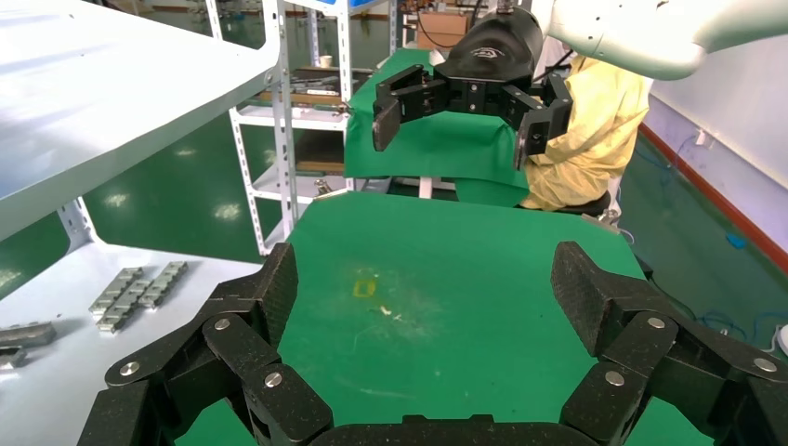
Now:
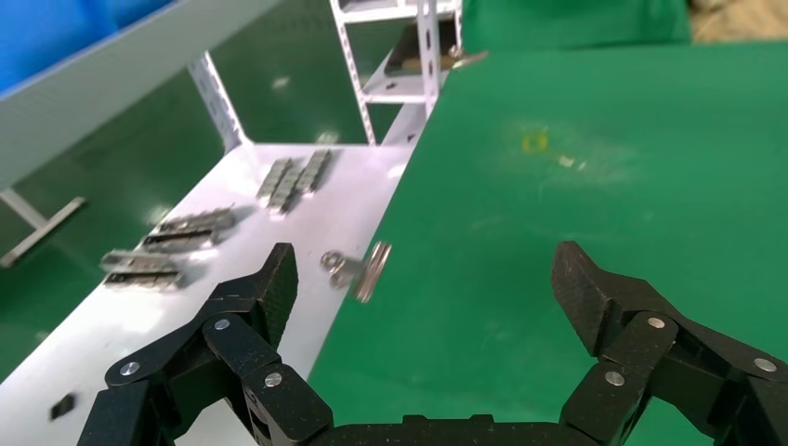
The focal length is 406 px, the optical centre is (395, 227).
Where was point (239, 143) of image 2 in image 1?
[89, 241]
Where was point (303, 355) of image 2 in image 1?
out of view
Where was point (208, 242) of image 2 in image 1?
[10, 363]
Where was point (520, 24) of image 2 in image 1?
[397, 153]
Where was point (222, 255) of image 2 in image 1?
[24, 379]
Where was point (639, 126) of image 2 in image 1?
[451, 281]
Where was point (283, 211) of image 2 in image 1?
[117, 328]
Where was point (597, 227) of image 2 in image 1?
[395, 381]
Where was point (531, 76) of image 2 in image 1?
[377, 219]
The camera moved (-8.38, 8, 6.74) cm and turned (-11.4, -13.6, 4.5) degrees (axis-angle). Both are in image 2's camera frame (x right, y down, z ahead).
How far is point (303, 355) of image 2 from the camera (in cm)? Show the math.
Same point in image 1: out of view, so can't triangulate
Depth by eye ≈ 48.5 cm
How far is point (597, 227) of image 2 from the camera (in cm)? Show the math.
Same point in image 1: (395, 381)
Lens distortion: small
Corrected for the turn = (395, 381) rotated by (11.4, 13.6, -4.5) degrees = (500, 293)
Disparity in x = 500 − 597 = -97 px
Pixels from centre = 500 − 395 = 105 px
Depth = (focal length × move right − pixels from centre × move ahead) ÷ disparity = (406 × (-8.38) − 105 × 6.74) ÷ (-97) = (-3402.28 − 707.7) ÷ (-97) = -4109.98 ÷ (-97) = 42.4 cm
